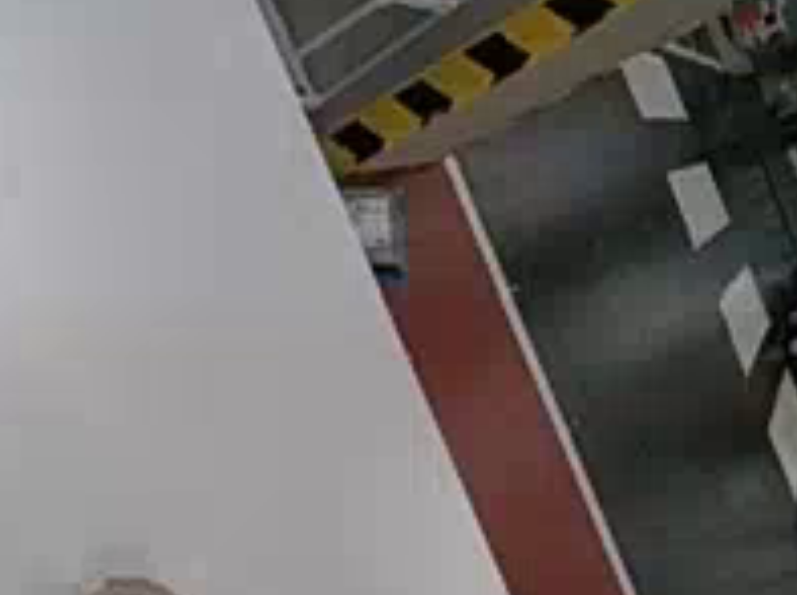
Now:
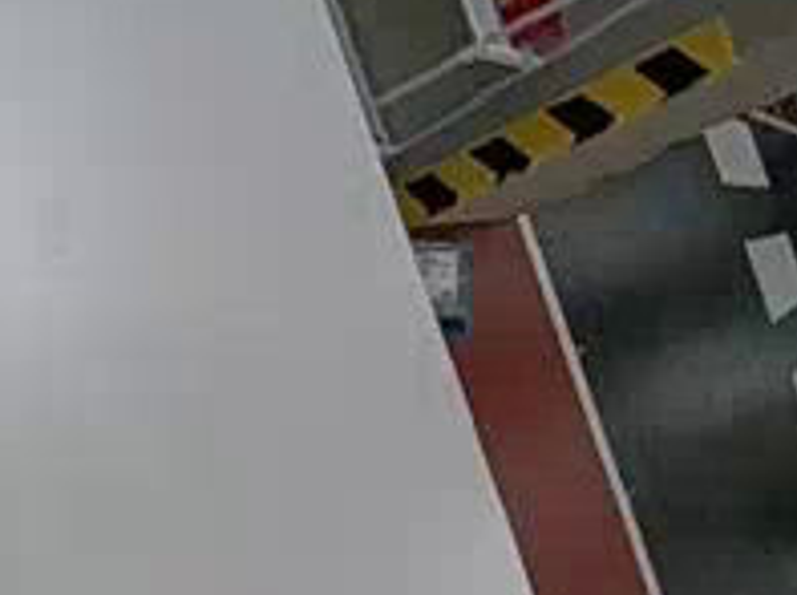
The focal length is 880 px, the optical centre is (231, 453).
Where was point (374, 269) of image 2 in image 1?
[301, 202]
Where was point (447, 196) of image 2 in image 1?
[373, 142]
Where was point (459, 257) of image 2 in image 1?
[390, 203]
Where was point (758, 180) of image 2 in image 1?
[675, 112]
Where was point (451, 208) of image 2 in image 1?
[378, 154]
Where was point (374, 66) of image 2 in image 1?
[293, 17]
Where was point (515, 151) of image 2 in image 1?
[438, 94]
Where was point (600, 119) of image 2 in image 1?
[516, 58]
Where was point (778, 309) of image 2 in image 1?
[701, 238]
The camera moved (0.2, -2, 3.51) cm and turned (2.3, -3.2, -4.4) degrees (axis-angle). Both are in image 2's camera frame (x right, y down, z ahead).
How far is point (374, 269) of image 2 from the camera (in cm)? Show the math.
Match in image 1: (301, 202)
Lens distortion: small
Corrected for the turn = (301, 202) rotated by (-2.3, 3.2, 4.4) degrees = (367, 246)
Shift in y = 246 - 269 = -23 px
Pixels from centre = 246 - 453 = -207 px
Depth = (focal length · move down - pixels from centre · move ahead) / shift = (880 · (-2) - (-207) · 3.51) / (-23) = (-1760 - (-726.57)) / (-23) = -1033.43 / (-23) = 44.9 cm
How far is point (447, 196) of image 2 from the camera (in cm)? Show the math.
Match in image 1: (373, 142)
Lens distortion: small
Corrected for the turn = (373, 142) rotated by (-2.3, 3.2, 4.4) degrees = (444, 192)
Shift in y = 192 - 196 = -4 px, too small to triangulate
Depth ≈ 214.7 cm
